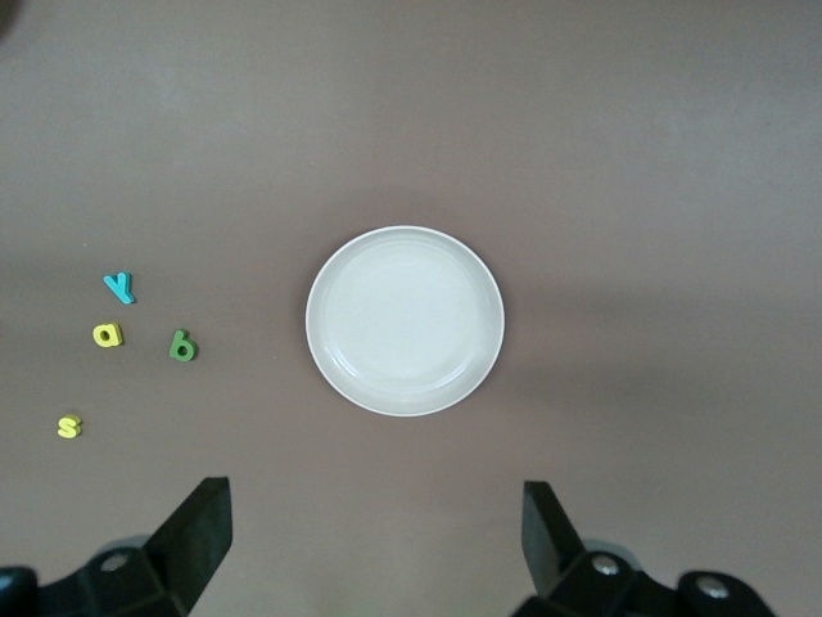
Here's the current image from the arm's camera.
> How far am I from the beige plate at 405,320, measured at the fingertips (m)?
0.357
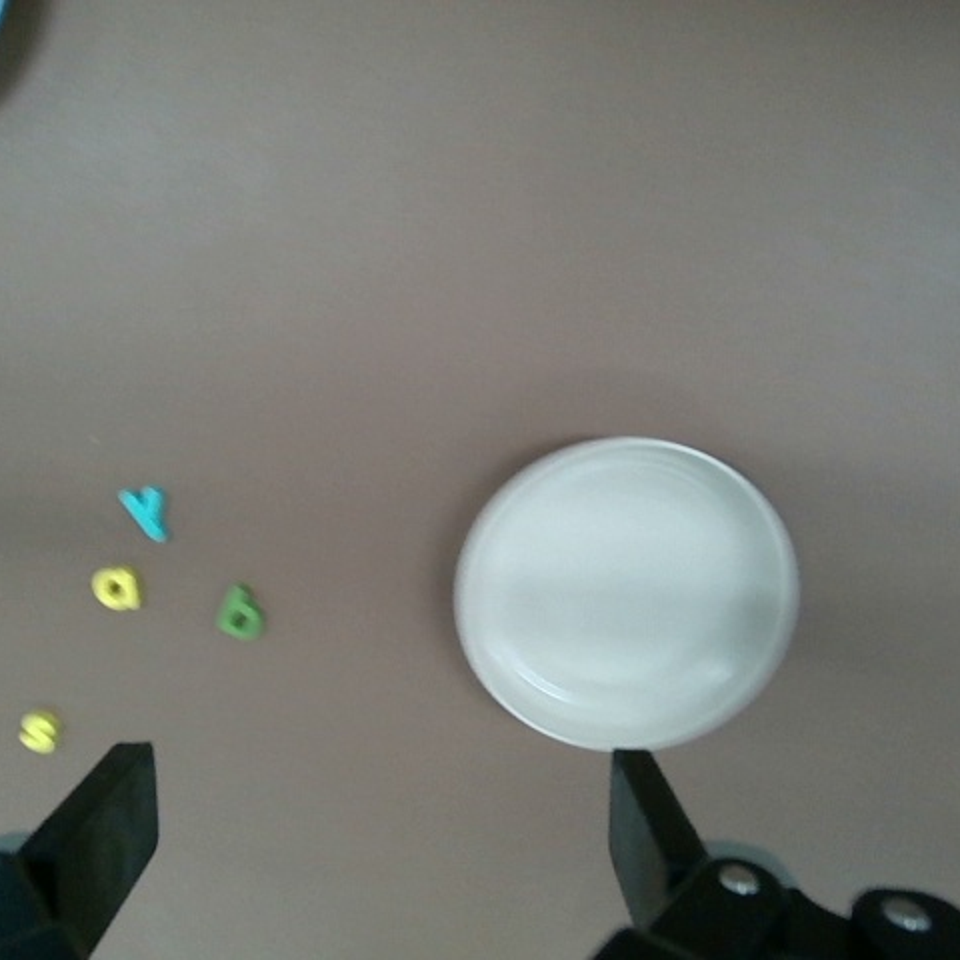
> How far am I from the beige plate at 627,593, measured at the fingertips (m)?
0.341
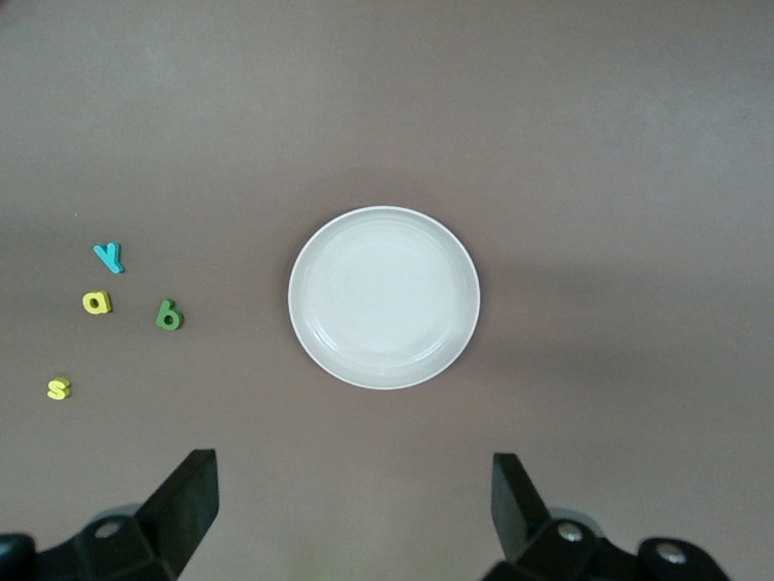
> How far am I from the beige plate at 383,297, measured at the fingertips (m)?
0.345
